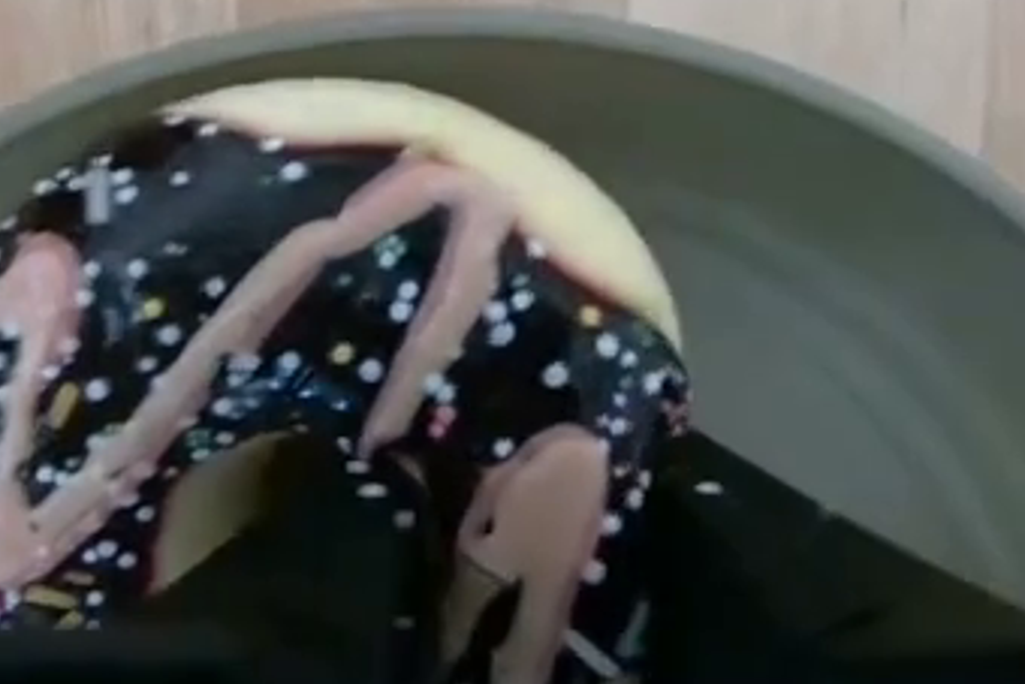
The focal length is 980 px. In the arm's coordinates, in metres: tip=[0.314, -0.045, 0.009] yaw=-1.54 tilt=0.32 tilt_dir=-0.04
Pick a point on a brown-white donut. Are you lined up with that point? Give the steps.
Brown-white donut: pixel (263, 320)
Spot straight below the gripper: (509, 426)
Error right in the image ≈ -0.025 m
Error up in the image ≈ 0.015 m
Image right, in the arm's axes = (cos(yaw), sin(yaw)) = (cos(-1.54), sin(-1.54)) = (0.031, -1.000)
Image up, in the arm's axes = (-sin(yaw), cos(yaw)) = (1.000, 0.031)
Move = error right × image right + error up × image up = -0.025 × (0.031, -1.000) + 0.015 × (1.000, 0.031) = (0.014, 0.025) m
Target = tip + move = (0.314, -0.045) + (0.014, 0.025) = (0.328, -0.020) m
Distance to move = √(0.014² + 0.025²) = 0.029 m
Lined up (within 0.02 m)? 0.029 ≥ 0.02, so no
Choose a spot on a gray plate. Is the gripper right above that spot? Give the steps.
Gray plate: pixel (893, 320)
Spot straight below the gripper: (509, 426)
Error right in the image ≈ 0.052 m
Error up in the image ≈ 0.010 m
Image right, in the arm's axes = (cos(yaw), sin(yaw)) = (cos(-1.54), sin(-1.54)) = (0.031, -1.000)
Image up, in the arm's axes = (-sin(yaw), cos(yaw)) = (1.000, 0.031)
Move = error right × image right + error up × image up = 0.052 × (0.031, -1.000) + 0.010 × (1.000, 0.031) = (0.012, -0.052) m
Target = tip + move = (0.314, -0.045) + (0.012, -0.052) = (0.326, -0.097) m
Distance to move = √(0.012² + (-0.052)²) = 0.053 m
Lined up (within 0.02 m)? 0.053 ≥ 0.02, so no
